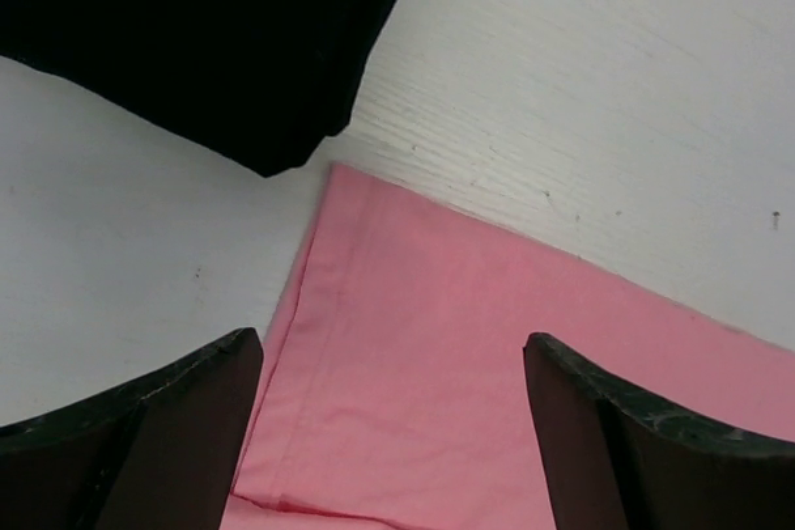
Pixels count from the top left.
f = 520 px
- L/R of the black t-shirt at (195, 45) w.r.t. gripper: left
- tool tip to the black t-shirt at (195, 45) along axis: 2.9 in
